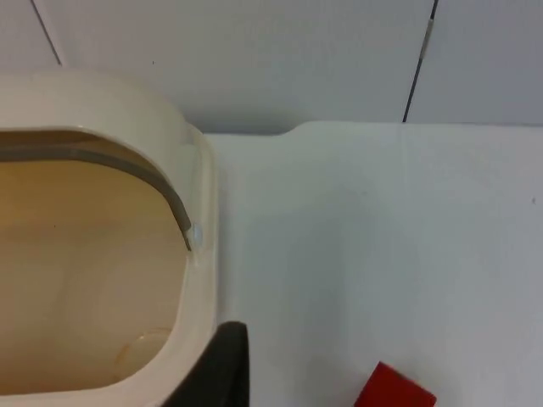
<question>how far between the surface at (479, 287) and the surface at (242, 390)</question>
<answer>Looks like 0.458 metres.</answer>
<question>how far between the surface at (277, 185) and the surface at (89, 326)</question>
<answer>Looks like 0.245 metres.</answer>
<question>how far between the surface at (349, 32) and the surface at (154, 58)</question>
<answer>Looks like 0.216 metres.</answer>
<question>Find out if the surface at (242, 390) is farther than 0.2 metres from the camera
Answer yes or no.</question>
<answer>No</answer>
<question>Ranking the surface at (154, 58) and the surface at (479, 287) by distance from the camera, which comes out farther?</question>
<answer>The surface at (154, 58) sits farther back.</answer>
